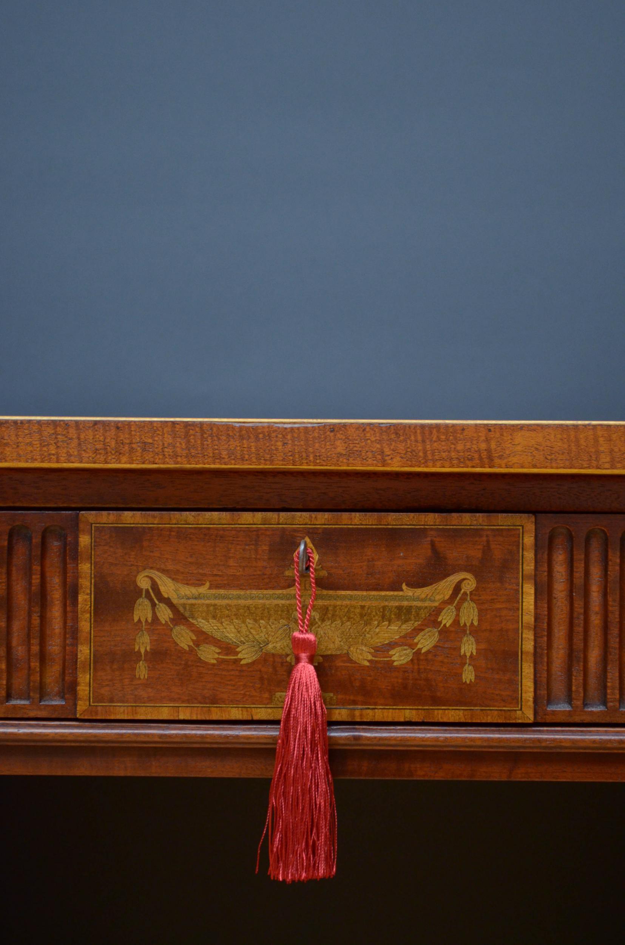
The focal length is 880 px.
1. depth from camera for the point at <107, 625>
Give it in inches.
14.4 in
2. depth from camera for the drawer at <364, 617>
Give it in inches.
14.4 in
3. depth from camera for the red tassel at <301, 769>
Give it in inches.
14.0 in
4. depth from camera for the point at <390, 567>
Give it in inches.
14.4 in
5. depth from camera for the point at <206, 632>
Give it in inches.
14.4 in
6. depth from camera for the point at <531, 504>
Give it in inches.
14.5 in
